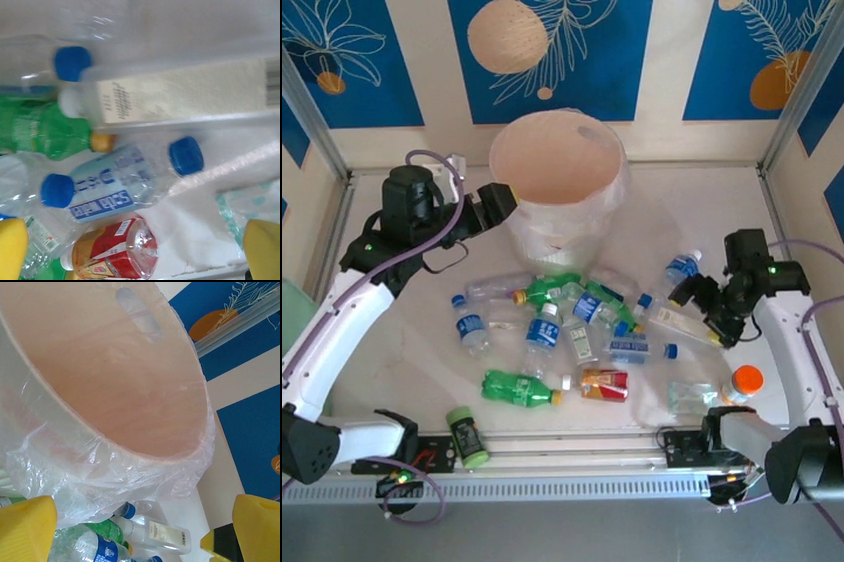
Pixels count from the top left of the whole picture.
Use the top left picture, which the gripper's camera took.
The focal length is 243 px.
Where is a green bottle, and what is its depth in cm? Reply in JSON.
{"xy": [11, 129], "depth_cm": 23.5}
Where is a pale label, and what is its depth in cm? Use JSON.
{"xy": [183, 98], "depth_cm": 16.1}
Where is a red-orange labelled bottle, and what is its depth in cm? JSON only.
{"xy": [116, 251], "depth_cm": 25.5}
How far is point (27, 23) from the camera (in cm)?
24.8
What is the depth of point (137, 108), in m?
0.176
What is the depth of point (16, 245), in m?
0.086
